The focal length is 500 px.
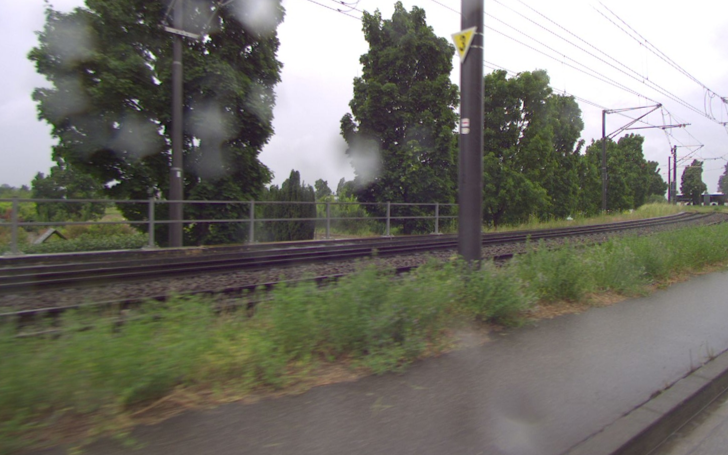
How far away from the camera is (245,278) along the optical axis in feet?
27.1

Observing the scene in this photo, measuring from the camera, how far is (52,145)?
551 inches

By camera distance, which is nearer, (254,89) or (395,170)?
(254,89)

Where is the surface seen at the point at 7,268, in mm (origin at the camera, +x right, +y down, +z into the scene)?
(-6256, 686, 8960)

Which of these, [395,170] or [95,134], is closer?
[95,134]

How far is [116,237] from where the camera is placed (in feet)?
67.3

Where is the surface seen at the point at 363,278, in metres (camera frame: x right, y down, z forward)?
(0.00, 0.86, 8.80)

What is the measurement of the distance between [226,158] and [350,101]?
1012 cm

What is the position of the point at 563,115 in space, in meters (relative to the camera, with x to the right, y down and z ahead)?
(14.52, -7.85, 35.27)

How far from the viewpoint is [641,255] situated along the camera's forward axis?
7.82 metres

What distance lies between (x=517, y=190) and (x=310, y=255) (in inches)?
690

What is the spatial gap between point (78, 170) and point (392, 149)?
1147cm

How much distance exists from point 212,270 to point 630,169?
60.5 meters

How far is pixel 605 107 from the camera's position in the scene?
32714 mm

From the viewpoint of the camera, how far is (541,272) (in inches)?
239

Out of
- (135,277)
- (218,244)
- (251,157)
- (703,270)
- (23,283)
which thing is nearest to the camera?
(23,283)

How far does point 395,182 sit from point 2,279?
46.4 ft

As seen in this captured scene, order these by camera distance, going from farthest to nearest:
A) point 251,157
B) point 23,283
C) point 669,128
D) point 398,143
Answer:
point 669,128 → point 398,143 → point 251,157 → point 23,283

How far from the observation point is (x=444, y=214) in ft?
59.9

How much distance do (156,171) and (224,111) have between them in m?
3.00

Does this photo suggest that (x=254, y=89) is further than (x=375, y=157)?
No

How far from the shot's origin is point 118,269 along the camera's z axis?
923cm

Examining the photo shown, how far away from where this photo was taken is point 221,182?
46.0 feet
